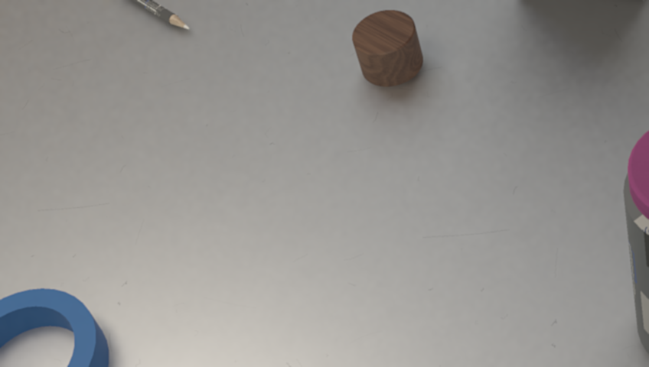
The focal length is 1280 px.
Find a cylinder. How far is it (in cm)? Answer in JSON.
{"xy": [387, 47], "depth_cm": 91.5}
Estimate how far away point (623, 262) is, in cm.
79.1
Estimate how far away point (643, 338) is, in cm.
73.5
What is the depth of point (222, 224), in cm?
89.1
